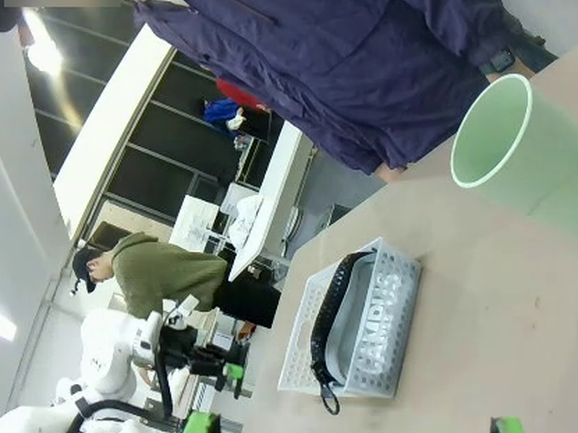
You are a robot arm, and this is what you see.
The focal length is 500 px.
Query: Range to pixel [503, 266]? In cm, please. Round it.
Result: 50 centimeters
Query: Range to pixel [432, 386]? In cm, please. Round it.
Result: 53 centimeters
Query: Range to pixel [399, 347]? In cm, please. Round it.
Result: 63 centimeters
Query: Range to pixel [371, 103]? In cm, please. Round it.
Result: 79 centimeters
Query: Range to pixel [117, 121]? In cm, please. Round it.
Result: 606 centimeters
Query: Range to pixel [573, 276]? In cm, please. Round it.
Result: 39 centimeters
